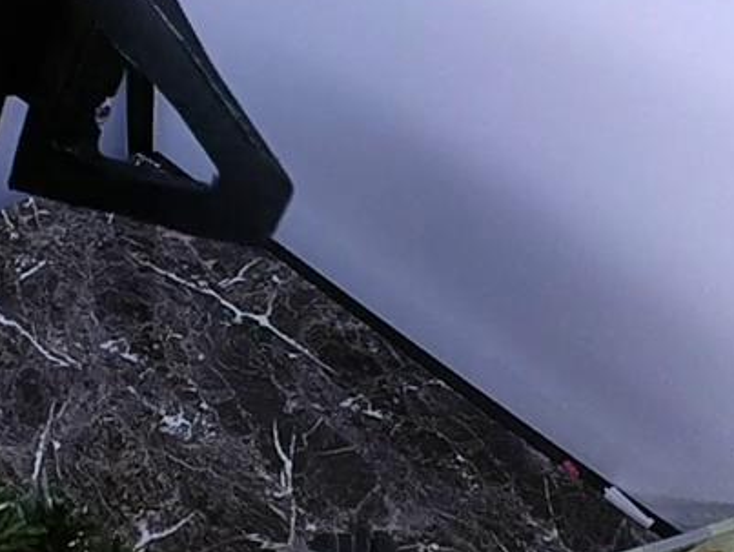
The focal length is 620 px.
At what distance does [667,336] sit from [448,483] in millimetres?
241

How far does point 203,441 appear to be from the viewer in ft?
1.786

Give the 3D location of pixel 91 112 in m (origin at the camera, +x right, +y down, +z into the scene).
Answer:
(-0.067, -0.039, 0.138)

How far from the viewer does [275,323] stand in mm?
671

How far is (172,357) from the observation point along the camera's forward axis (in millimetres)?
607

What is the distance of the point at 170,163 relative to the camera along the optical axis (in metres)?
0.881

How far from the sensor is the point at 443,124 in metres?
0.568

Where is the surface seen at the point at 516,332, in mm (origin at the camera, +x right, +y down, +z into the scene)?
(150, 57, 616)

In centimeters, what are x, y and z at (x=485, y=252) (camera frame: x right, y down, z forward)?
(11.5, -2.3, 60.0)

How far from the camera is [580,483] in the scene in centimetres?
58.7

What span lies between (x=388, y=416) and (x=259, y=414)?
12.8 cm

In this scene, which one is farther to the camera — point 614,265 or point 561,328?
point 561,328

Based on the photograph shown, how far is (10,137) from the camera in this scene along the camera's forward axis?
71.3 cm

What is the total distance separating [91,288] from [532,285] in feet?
1.532

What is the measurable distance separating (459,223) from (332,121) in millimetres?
177

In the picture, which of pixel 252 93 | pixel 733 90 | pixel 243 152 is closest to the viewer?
pixel 243 152

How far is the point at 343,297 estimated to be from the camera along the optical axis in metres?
0.744

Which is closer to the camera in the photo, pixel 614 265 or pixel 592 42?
pixel 592 42

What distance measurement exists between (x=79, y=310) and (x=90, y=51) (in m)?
0.558

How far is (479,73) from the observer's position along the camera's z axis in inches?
20.48

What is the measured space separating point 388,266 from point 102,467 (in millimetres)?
366

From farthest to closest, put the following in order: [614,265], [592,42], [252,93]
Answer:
[252,93]
[614,265]
[592,42]
